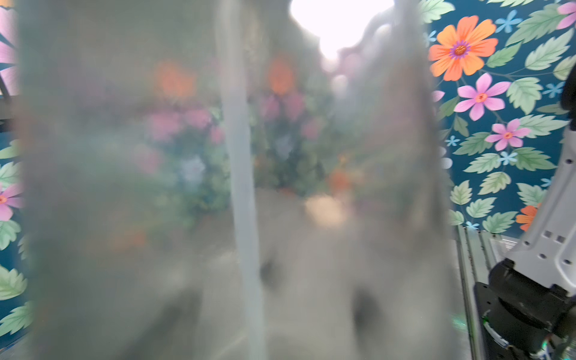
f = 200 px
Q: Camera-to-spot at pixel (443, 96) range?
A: 50.9 centimeters
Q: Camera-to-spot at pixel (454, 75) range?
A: 48.4 centimeters
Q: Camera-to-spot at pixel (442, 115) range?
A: 52.7 centimeters
